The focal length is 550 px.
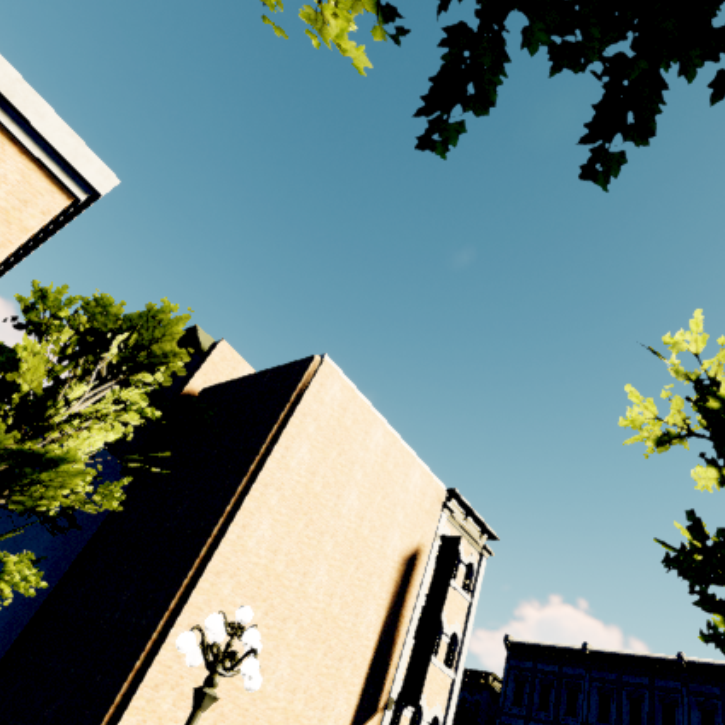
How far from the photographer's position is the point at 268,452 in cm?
1468

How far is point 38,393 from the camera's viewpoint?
472 inches

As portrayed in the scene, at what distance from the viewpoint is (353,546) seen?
16102 millimetres

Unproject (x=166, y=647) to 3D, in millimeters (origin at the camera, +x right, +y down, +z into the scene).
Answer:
(-3924, 5768, 11753)

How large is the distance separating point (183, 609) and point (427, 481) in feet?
30.9

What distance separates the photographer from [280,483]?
1462 cm

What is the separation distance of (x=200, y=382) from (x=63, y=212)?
9.13m

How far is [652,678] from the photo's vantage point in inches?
1105

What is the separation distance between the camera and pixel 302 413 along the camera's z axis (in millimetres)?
15633

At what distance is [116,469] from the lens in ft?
59.2

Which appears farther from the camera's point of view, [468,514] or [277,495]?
[468,514]

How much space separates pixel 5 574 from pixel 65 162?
8.15 metres

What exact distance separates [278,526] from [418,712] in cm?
805

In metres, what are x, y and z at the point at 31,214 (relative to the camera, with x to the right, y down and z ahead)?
(-6.51, -2.97, 11.32)

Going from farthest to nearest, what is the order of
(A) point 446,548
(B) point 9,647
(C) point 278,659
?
(A) point 446,548
(B) point 9,647
(C) point 278,659

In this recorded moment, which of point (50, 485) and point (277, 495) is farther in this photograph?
point (277, 495)

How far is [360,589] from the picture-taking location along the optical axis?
16.0 m

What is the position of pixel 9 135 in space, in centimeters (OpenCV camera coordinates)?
(-695, -453, 1129)

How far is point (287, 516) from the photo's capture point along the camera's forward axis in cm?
1458

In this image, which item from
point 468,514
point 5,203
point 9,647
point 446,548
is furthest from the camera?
point 468,514

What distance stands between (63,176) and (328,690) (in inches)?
538

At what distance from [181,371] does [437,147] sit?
14.1 metres

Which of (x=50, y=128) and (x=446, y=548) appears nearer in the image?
(x=50, y=128)
